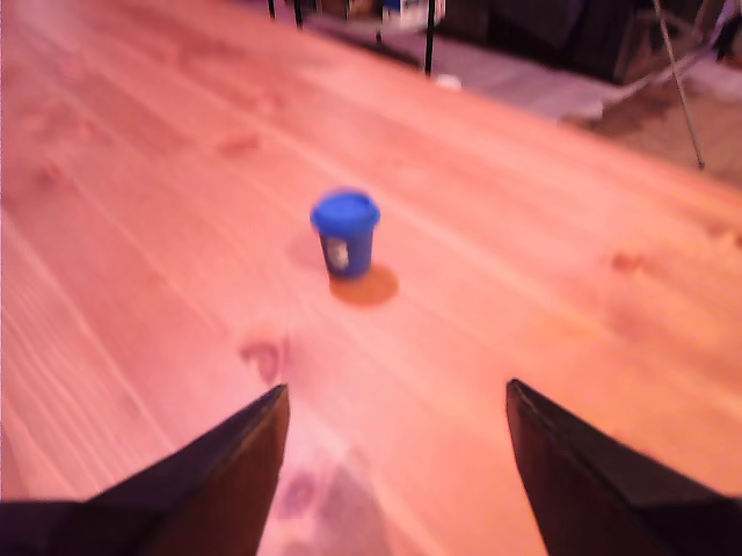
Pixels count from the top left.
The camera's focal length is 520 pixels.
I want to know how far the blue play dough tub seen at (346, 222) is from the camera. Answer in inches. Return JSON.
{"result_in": 10.2}
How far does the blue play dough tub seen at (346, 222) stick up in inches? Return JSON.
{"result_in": 1.6}
